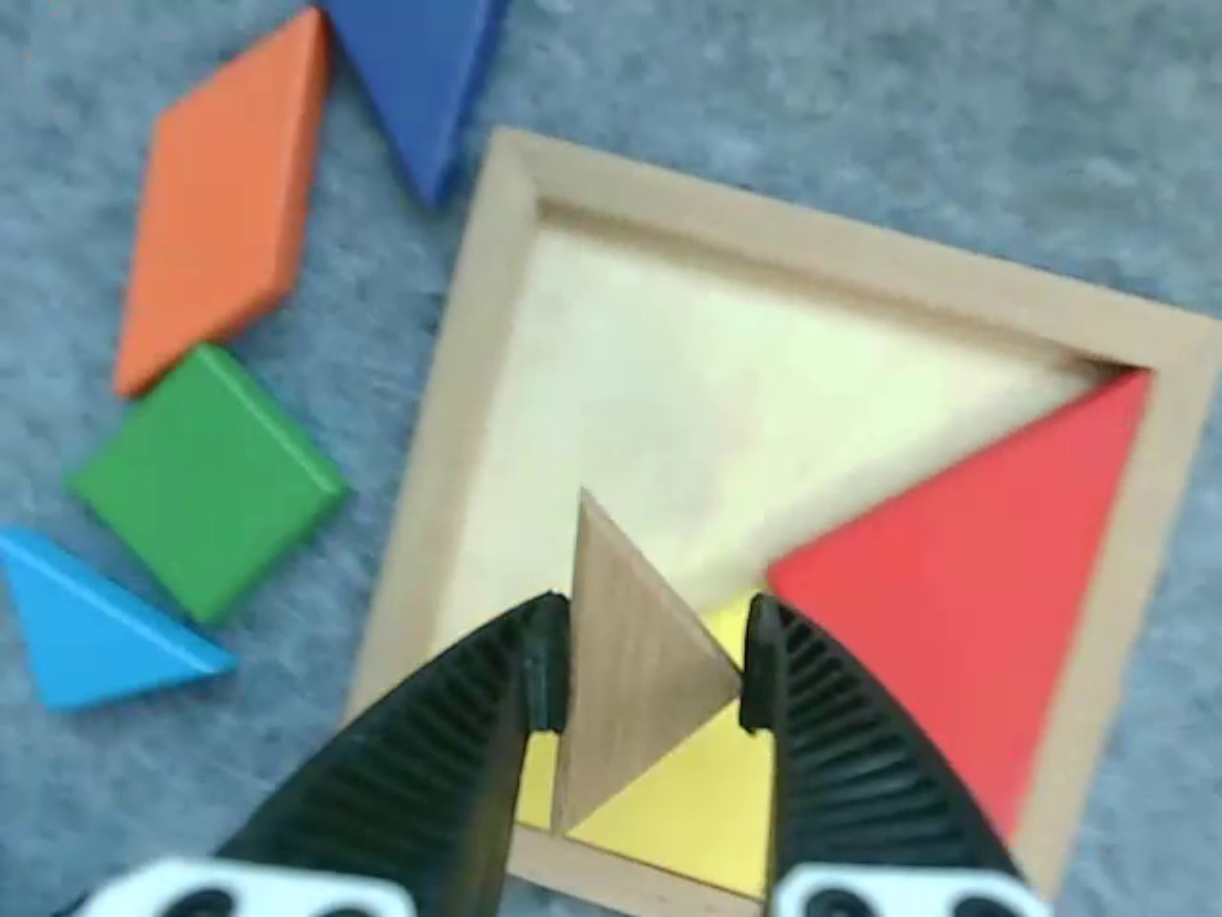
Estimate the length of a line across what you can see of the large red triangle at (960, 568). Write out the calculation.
Physical span ≈ 3.9 cm
Edges: (835, 529), (1081, 606)
Span in pixels = √((1081 − 835)² + (606 − 529)²) = 258 px
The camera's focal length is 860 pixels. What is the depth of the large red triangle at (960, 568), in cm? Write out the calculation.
Distance from the camera = focal length × physical span ÷ span in pixels = 860 × 3.9 ÷ 258 = 13.0 cm
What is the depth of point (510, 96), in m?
0.149
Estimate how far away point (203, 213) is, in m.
0.147
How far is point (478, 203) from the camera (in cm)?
14.2
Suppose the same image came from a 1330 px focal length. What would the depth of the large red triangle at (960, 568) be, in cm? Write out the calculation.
Distance from the camera = focal length × physical span ÷ span in pixels = 1330 × 3.9 ÷ 258 = 20.1 cm
